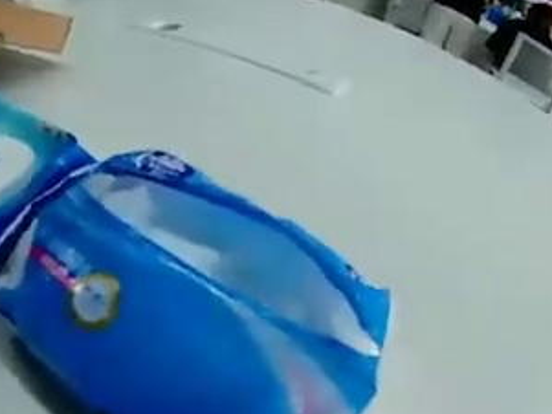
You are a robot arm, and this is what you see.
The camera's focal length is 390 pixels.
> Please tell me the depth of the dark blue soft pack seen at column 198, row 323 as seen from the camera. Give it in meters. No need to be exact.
Its depth is about 0.10 meters.
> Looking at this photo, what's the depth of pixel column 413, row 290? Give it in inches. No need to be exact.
Estimated at 8 inches.
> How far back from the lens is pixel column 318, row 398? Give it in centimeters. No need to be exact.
9 centimeters, roughly.
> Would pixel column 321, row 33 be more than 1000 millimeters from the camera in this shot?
Nope
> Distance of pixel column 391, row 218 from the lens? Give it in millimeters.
It's 251 millimeters away.
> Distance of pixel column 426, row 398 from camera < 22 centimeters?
Yep
